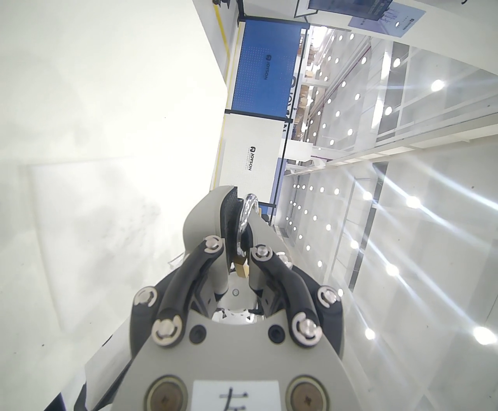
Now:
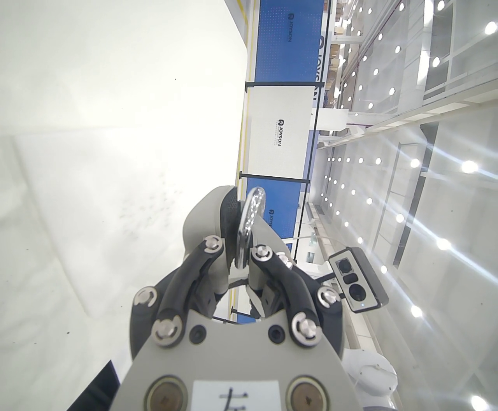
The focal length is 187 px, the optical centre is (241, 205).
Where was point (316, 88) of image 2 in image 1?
[285, 122]
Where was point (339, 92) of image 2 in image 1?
[306, 127]
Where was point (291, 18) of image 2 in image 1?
[268, 59]
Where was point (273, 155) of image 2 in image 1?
[244, 178]
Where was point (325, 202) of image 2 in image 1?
[290, 226]
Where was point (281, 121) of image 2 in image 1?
[252, 148]
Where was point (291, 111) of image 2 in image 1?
[263, 140]
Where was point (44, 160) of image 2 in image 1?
[50, 186]
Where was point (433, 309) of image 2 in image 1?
[384, 332]
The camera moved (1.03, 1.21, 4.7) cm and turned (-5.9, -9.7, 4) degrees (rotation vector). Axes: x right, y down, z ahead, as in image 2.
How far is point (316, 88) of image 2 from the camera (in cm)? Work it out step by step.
Same point in image 1: (285, 122)
Lens distortion: small
With the camera's turn undone = (285, 122) rotated by (5.9, 9.7, -4) degrees = (316, 88)
Parallax in x = 316 − 316 = 0 px, too small to triangulate
Depth ≈ 256.7 cm
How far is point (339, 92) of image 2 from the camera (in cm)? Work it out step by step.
Same point in image 1: (306, 127)
Lens distortion: too large to triangulate
Depth ≈ 1003.1 cm
